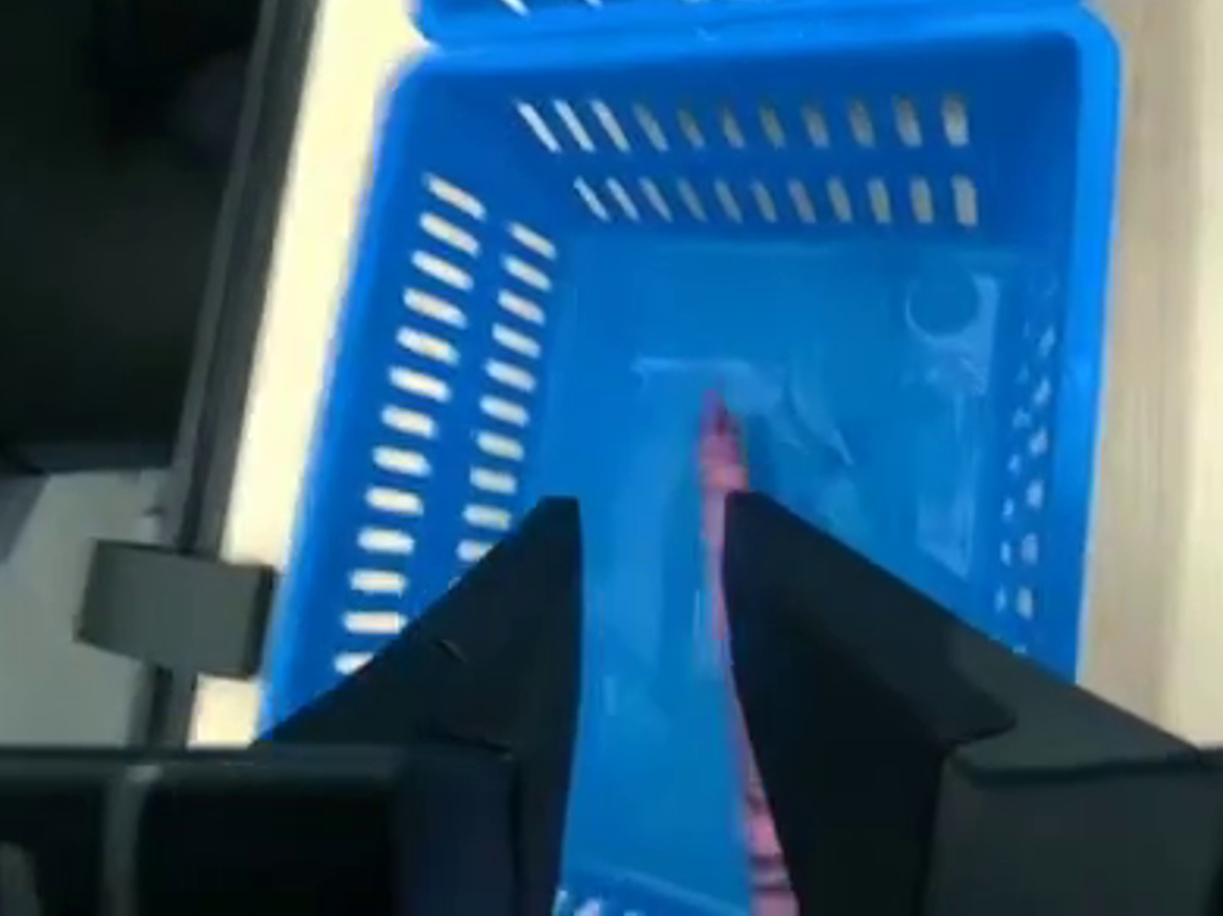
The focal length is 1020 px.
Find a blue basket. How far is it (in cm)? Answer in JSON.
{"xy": [766, 214], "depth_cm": 18.7}
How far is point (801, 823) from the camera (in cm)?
8.3
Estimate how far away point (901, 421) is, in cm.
17.8
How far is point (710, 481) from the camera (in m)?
0.186
